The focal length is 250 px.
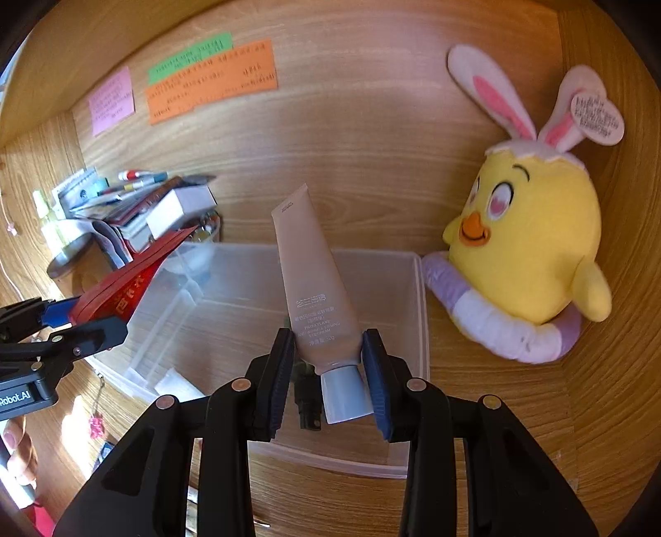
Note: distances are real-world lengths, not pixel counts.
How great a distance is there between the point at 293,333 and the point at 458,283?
0.12 meters

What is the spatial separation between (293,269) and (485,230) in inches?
5.39

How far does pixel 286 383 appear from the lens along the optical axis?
0.09m

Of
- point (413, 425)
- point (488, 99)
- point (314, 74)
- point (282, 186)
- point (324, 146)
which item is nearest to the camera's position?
point (413, 425)

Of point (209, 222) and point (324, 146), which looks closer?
point (324, 146)

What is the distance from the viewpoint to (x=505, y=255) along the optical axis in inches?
5.46

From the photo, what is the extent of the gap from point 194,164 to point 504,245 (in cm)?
36.5

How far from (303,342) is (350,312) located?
27 mm

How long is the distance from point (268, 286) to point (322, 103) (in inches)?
7.80

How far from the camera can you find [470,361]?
194 mm

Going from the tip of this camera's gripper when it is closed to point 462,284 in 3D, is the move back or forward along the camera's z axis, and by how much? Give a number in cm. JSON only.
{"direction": "forward", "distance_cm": 2.9}

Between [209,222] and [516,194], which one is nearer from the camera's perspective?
[516,194]

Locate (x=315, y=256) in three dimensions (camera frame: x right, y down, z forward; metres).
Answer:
(-0.006, -0.010, 0.141)

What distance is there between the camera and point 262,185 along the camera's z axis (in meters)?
0.30

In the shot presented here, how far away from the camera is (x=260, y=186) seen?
0.30 meters

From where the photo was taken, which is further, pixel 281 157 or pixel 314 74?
pixel 281 157

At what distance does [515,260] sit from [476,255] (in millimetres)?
34

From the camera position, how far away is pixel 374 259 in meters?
0.21

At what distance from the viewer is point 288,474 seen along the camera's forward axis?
0.14m

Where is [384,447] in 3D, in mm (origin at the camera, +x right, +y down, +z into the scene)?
(43, 125, 150)

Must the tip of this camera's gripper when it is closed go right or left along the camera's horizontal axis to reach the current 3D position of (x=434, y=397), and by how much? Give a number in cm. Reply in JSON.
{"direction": "right", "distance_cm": 3.4}

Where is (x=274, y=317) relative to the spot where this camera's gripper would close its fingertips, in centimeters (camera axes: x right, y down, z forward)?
(-5.4, 0.8, 12.6)

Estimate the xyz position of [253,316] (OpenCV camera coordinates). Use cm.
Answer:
(-7.6, 4.4, 25.7)

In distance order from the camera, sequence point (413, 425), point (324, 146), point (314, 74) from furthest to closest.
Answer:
point (324, 146) > point (314, 74) > point (413, 425)

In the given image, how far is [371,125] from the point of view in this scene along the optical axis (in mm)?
228

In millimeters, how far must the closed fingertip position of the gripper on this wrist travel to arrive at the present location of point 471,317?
95

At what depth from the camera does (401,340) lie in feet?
0.72
